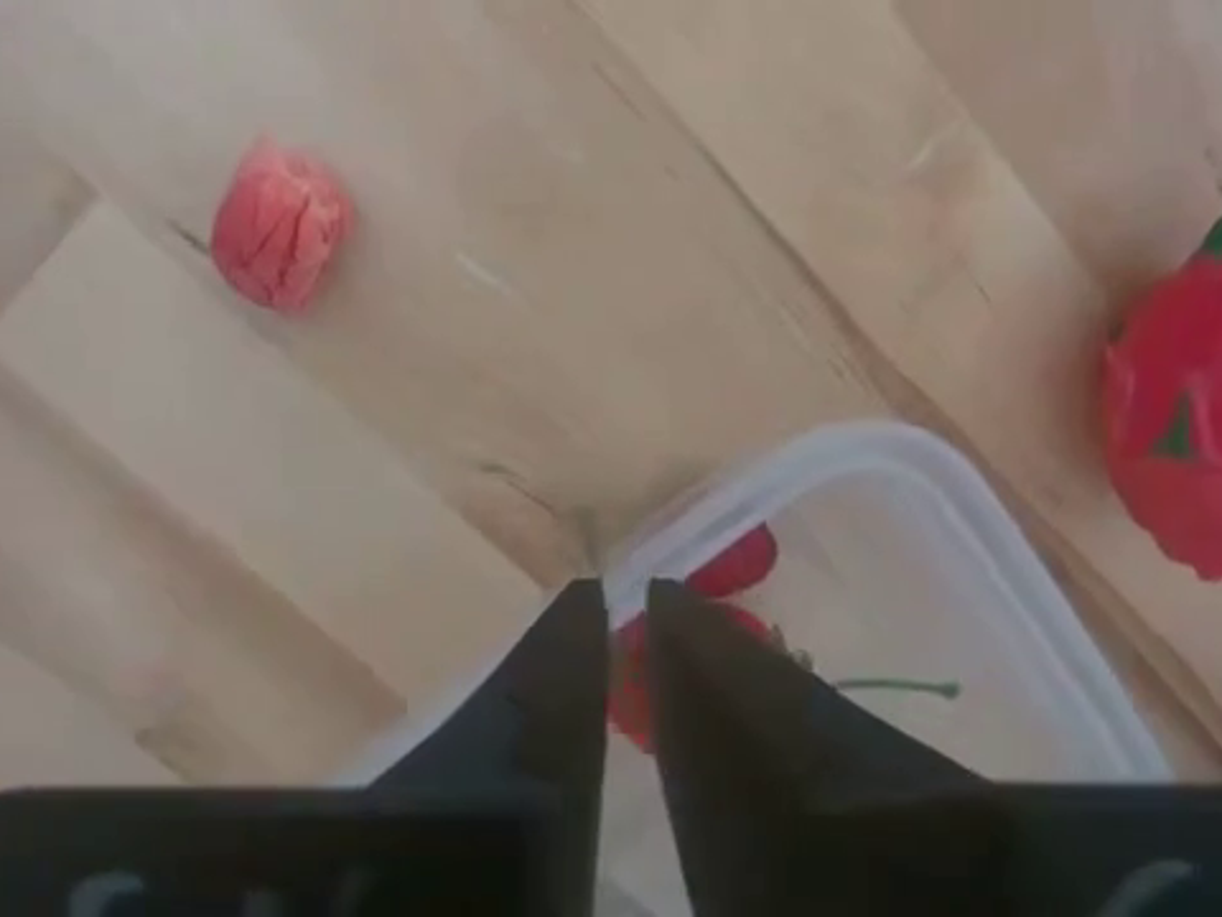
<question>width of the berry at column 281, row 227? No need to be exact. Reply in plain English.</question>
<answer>To grasp the berry at column 281, row 227, the gripper must open about 2 cm.</answer>
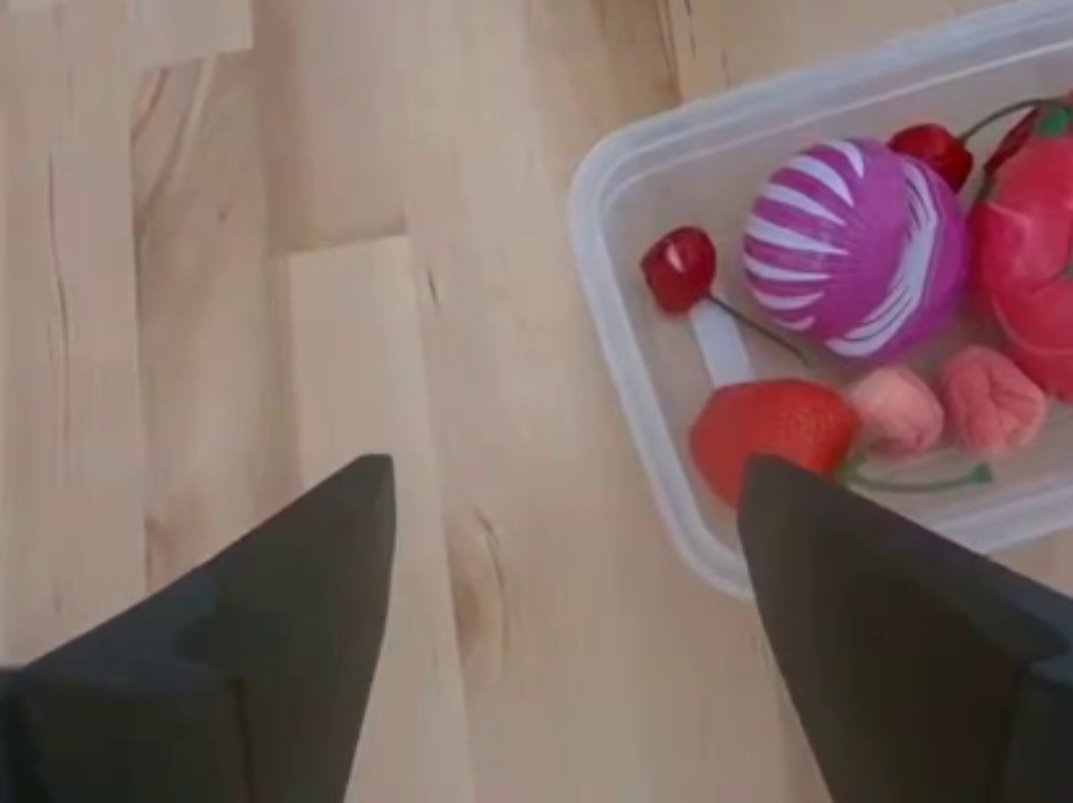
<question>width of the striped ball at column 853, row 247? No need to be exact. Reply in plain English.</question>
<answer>To grasp the striped ball at column 853, row 247, the gripper must open about 6 cm.</answer>
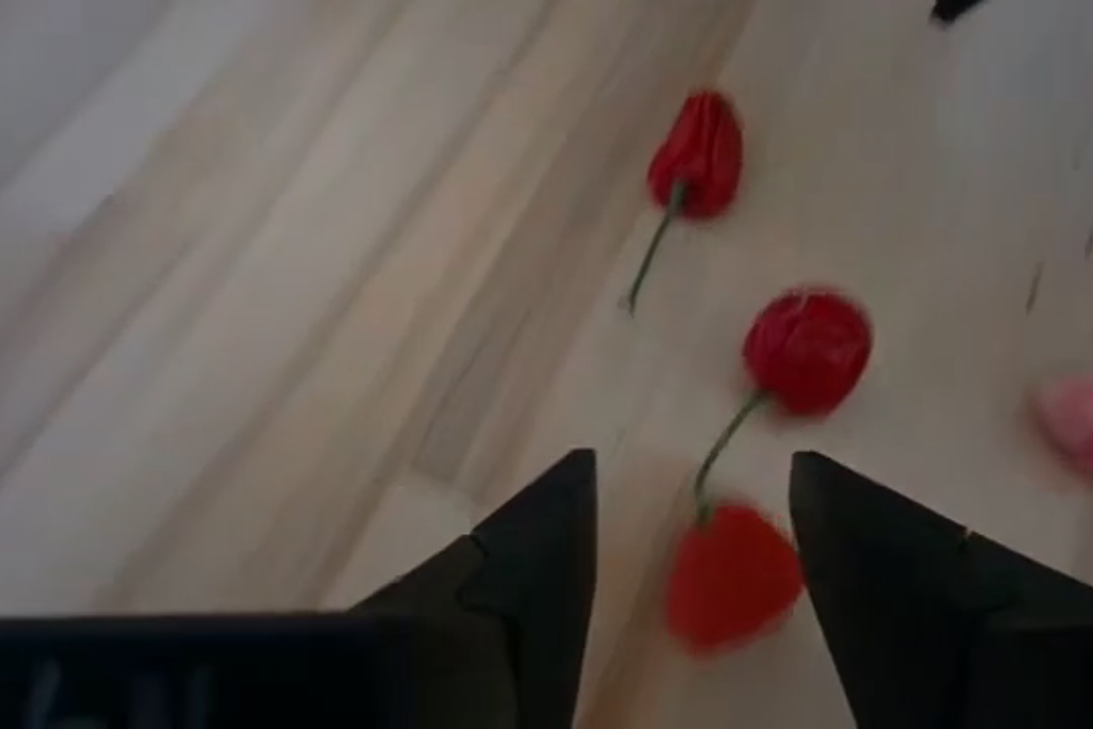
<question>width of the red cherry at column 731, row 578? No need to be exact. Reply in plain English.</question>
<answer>To grasp the red cherry at column 731, row 578, the gripper must open about 3 cm.</answer>
